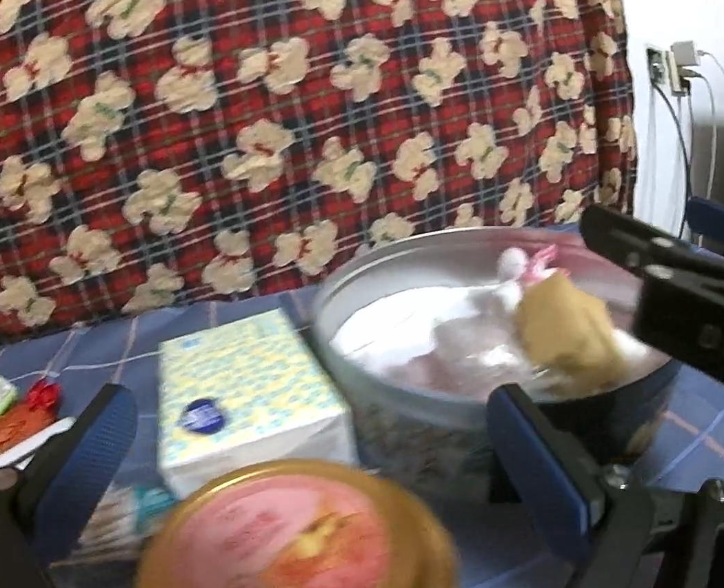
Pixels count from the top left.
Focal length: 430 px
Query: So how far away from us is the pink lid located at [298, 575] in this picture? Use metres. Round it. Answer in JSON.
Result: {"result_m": 0.11}
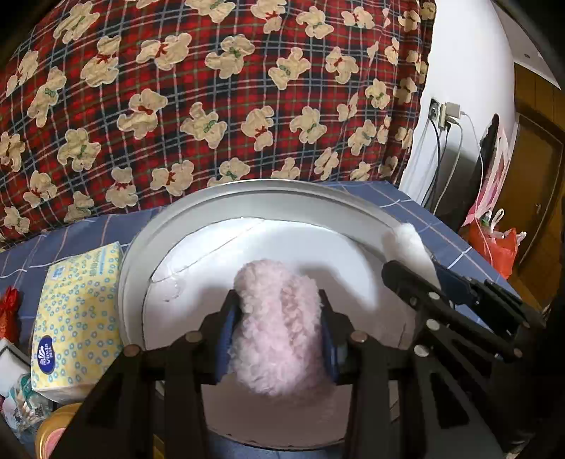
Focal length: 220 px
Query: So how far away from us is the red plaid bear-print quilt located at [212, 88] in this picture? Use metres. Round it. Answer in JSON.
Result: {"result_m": 0.25}
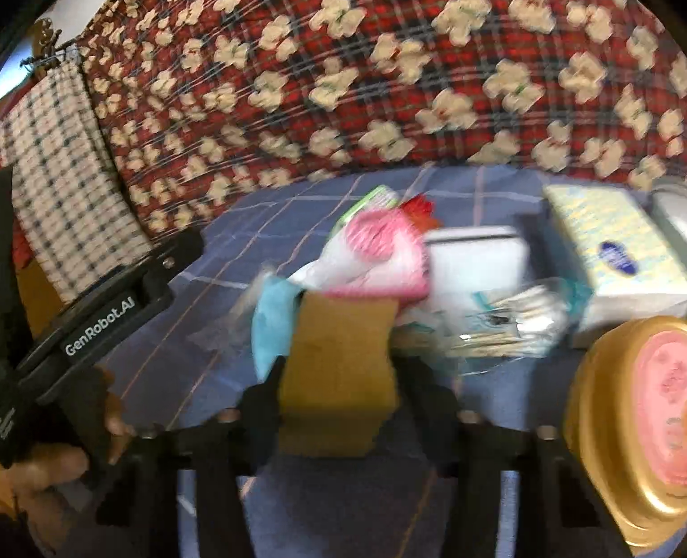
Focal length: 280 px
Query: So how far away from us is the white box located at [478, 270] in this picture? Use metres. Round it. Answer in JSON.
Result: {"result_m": 0.13}
